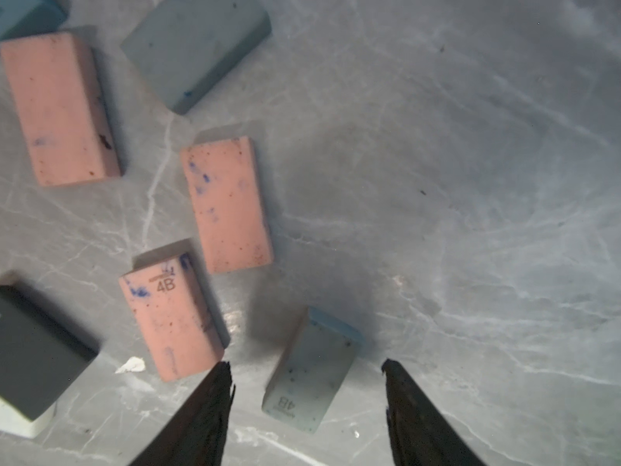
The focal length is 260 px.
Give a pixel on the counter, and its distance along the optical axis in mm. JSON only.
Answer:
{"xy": [508, 201], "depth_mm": 106}

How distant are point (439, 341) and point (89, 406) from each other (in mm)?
159

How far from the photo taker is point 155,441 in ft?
0.21

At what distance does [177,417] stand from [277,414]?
0.05m

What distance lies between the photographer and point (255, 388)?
119 millimetres

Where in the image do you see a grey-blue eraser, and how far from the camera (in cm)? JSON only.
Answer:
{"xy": [311, 372], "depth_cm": 10.8}

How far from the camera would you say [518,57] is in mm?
96

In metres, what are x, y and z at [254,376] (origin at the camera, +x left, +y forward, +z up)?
(0.025, 0.118, -0.060)

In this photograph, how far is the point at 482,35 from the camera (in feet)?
0.31

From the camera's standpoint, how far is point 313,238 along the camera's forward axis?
4.20 inches

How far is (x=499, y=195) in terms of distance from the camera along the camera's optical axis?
105mm

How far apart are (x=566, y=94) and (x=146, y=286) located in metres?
0.17

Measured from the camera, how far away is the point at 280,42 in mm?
93

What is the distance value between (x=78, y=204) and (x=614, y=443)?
0.26m

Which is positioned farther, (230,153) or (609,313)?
(609,313)

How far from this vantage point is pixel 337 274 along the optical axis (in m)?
0.11

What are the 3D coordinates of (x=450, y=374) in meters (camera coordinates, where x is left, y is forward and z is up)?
(-0.063, 0.119, -0.059)

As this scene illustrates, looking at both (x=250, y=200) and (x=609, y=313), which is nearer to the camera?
(x=250, y=200)
